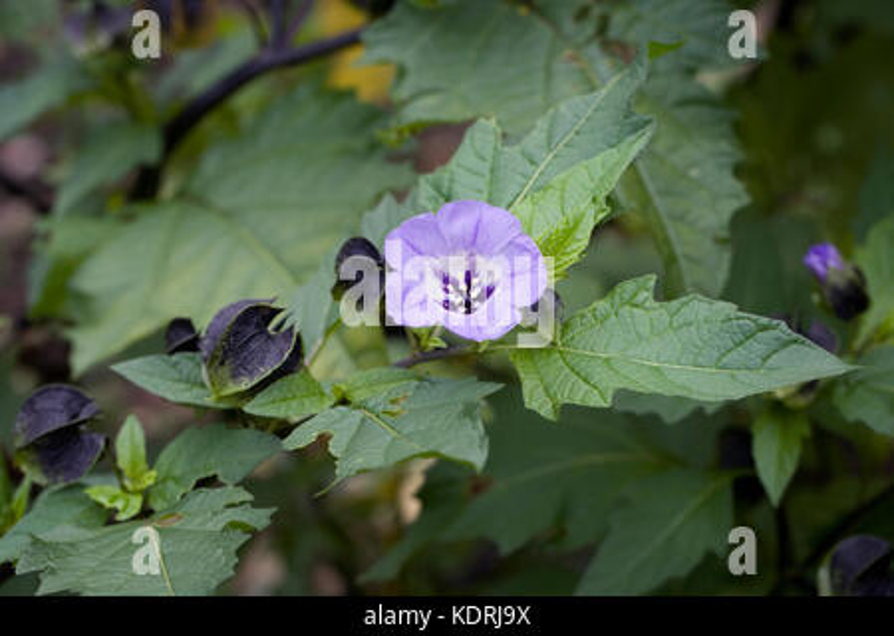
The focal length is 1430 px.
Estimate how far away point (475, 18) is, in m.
0.421
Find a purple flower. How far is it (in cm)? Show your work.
Position in the image: (463, 271)
Edges: (388, 271), (545, 271)
Apparent size = 545 − 388 = 157 px
Real size ≈ 3.2 cm
Distance = focal length × real size ÷ apparent size = 1430 × 3.2 ÷ 157 = 29.1 cm
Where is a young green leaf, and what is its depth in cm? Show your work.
Position in the image: (666, 352)
Edges: (511, 356), (845, 364)
Apparent size = √((845 − 511)² + (364 − 356)²) = 334 px
Real size ≈ 6.6 cm
Distance = focal length × real size ÷ apparent size = 1430 × 6.6 ÷ 334 = 28.3 cm
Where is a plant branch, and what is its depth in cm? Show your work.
Position in the image: (229, 90)
Edges: (134, 187), (360, 28)
Apparent size = √((360 − 134)² + (187 − 28)²) = 276 px
Real size ≈ 9.1 cm
Distance = focal length × real size ÷ apparent size = 1430 × 9.1 ÷ 276 = 47.1 cm
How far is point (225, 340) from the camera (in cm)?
30.1
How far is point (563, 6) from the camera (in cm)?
41.6
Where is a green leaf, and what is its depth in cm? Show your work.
Position in the image: (237, 221)
Edges: (74, 336), (380, 118)
Apparent size = √((380 − 74)² + (336 − 118)²) = 376 px
Real size ≈ 11.8 cm
Distance = focal length × real size ÷ apparent size = 1430 × 11.8 ÷ 376 = 44.9 cm
